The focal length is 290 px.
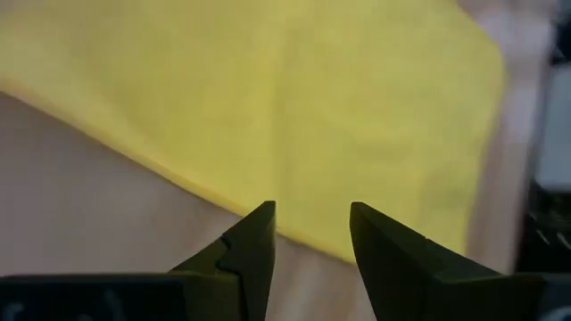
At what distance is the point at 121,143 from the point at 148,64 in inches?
1.88

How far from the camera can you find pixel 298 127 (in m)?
0.213

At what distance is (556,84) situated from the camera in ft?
1.425

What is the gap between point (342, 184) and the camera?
230mm

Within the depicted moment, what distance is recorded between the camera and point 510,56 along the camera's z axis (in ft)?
1.233

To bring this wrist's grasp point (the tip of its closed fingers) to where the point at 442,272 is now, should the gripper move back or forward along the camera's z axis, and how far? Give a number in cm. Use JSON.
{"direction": "back", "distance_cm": 5.2}

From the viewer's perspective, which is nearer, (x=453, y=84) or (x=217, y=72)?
(x=217, y=72)

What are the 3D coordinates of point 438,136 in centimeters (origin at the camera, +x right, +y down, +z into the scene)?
(15.3, -2.7, 29.2)

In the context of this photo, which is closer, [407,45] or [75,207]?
[75,207]

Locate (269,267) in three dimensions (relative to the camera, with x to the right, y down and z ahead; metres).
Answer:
(-0.006, 0.033, 0.090)

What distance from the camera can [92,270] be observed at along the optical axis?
148mm

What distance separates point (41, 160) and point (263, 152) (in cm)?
12.0

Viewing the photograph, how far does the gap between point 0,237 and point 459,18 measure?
0.425 meters

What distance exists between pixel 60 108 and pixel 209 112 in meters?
0.076

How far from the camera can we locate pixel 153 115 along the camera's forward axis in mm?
166

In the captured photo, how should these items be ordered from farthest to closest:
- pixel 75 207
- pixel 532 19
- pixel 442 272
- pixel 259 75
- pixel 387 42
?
pixel 532 19 > pixel 387 42 > pixel 259 75 > pixel 75 207 > pixel 442 272

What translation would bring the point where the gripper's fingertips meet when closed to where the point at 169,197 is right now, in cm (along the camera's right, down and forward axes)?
(-7.9, 0.1, 5.8)

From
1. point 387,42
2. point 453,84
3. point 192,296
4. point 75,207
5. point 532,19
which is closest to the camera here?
point 192,296

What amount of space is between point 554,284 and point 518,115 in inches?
17.63

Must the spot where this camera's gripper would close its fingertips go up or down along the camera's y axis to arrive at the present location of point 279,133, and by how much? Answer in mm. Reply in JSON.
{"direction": "up", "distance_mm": 40}

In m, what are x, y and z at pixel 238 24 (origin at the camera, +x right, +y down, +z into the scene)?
(-0.033, -0.094, 0.194)

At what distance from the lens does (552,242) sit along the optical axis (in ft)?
1.129

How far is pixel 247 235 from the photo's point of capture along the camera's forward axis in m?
0.076

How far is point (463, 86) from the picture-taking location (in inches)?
12.56

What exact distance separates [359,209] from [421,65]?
244 millimetres

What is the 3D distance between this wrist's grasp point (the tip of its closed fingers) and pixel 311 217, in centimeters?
10.7
